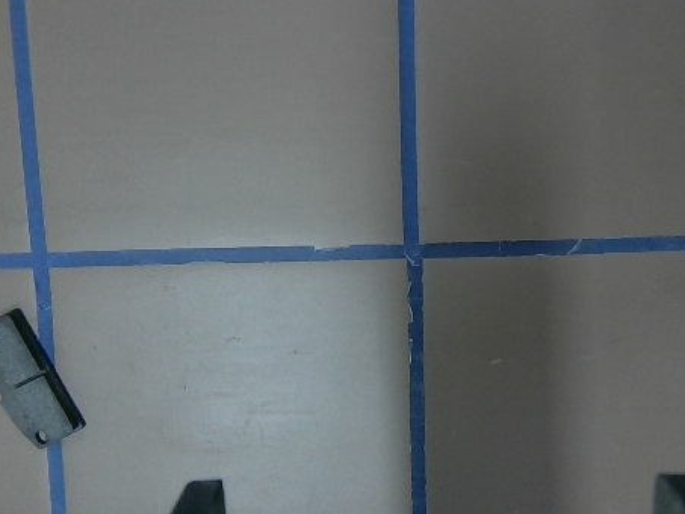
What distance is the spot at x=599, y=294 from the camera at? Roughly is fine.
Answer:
45 cm
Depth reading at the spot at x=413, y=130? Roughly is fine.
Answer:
44 cm
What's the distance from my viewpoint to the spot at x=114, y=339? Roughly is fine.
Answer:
47 cm
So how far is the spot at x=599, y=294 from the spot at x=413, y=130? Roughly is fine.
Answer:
16 cm
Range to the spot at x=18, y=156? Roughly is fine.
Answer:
46 cm
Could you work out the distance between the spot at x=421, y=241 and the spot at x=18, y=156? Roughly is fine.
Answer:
26 cm
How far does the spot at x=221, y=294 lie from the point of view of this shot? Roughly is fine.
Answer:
46 cm
